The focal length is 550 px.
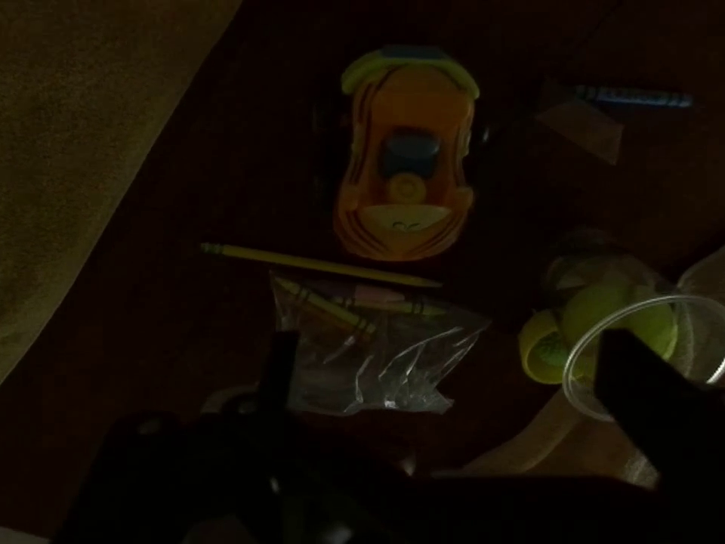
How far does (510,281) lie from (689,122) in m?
0.147

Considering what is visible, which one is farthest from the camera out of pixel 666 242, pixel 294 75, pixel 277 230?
pixel 666 242

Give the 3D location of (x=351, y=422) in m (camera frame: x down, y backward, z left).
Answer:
(0.128, -0.469, 0.010)

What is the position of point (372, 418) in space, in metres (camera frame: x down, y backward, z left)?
(0.125, -0.469, -0.008)

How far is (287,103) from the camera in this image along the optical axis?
322mm

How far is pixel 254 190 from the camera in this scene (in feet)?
1.155

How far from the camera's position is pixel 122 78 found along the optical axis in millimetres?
297

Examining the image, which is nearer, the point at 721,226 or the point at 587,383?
the point at 587,383

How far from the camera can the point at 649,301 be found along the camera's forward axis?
299mm

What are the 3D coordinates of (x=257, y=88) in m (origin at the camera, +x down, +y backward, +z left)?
(-0.105, -0.316, 0.060)

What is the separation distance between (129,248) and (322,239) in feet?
0.429

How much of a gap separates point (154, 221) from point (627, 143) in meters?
0.305

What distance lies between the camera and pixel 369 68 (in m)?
0.286

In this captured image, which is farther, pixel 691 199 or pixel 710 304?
pixel 691 199

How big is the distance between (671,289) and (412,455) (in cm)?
26.7

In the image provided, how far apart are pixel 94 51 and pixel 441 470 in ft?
1.415

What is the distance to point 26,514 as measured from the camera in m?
0.528

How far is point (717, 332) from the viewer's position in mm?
316

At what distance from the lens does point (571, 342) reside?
31.9 centimetres

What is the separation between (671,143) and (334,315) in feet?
0.797

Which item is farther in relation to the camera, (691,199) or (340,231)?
(691,199)

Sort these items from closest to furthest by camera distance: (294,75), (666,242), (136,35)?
(136,35) → (294,75) → (666,242)

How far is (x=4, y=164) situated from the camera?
1.054 feet
